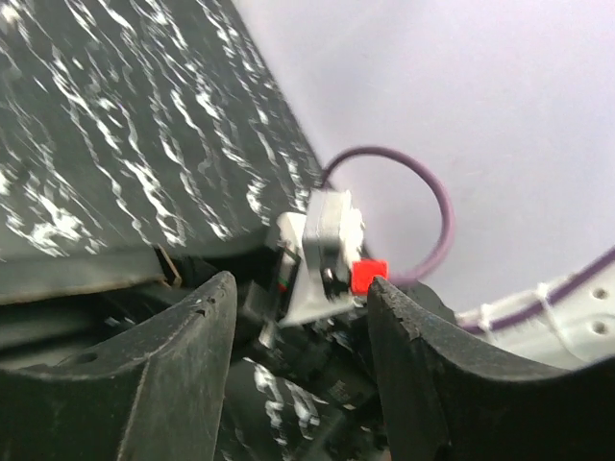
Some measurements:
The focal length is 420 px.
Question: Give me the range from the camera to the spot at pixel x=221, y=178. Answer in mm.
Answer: 510 millimetres.

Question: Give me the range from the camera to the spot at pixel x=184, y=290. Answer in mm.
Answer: 265 millimetres.

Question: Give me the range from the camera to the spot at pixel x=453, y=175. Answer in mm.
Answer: 683 millimetres.

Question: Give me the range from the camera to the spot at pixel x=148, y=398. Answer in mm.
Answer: 69 millimetres.

